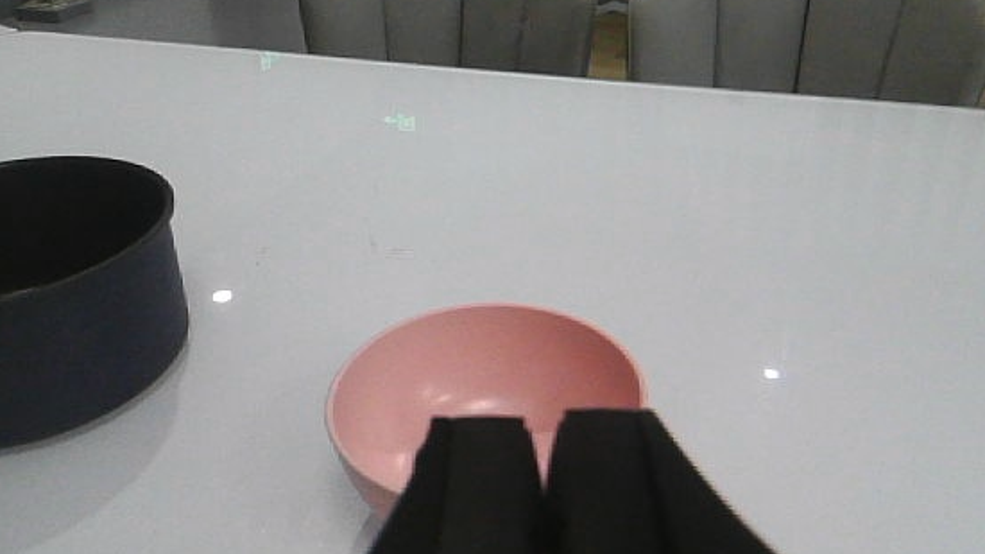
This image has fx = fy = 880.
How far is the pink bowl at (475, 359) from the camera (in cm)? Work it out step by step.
Actual size: about 13.8 cm
Edges: (330, 434), (627, 355)
Apparent size = sqrt((627 - 330)^2 + (434 - 355)^2) = 307 px
Distance = focal length * actual size / apparent size = 880 * 13.8 / 307 = 39.6 cm
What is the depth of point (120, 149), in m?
0.758
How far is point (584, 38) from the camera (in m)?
1.262
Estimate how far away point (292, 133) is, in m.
0.788
